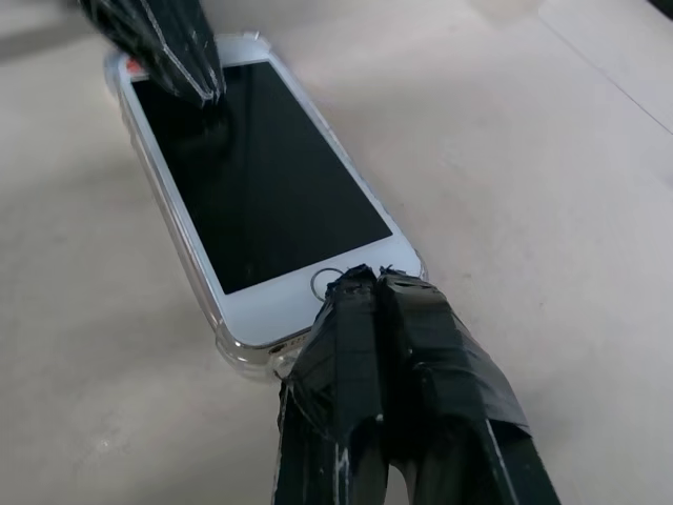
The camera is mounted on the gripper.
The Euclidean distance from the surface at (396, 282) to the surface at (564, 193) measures 9 cm.
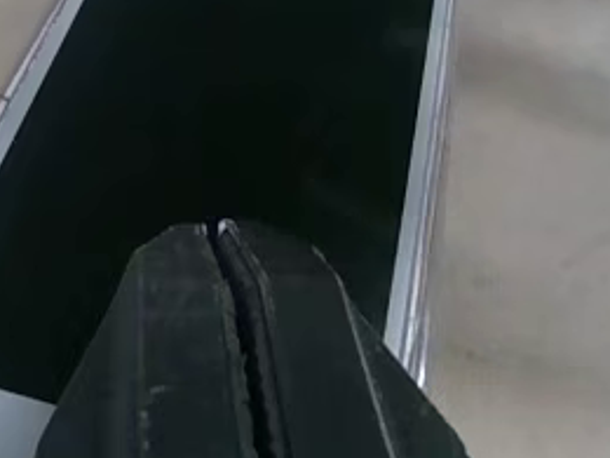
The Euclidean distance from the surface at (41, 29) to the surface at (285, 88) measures 4 cm.
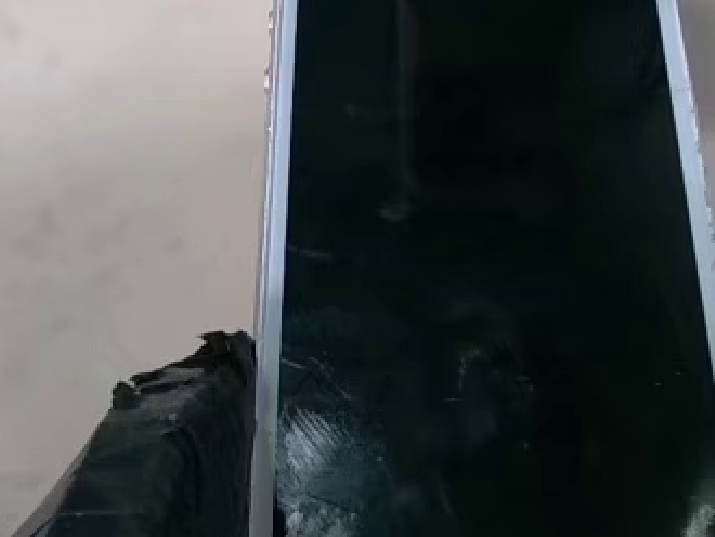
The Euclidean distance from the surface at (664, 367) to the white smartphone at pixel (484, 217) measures 3 cm.
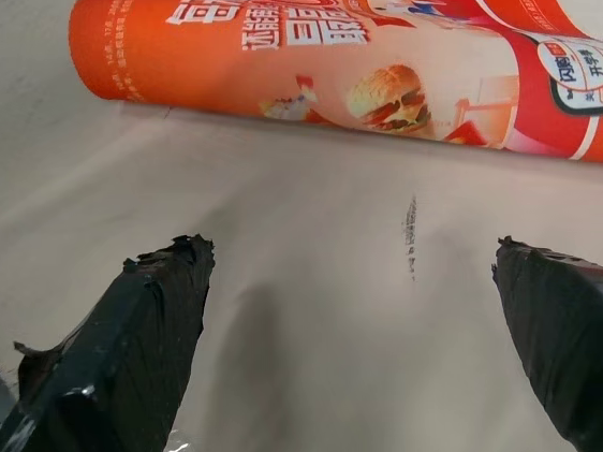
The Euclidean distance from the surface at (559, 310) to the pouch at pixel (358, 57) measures 9 cm.
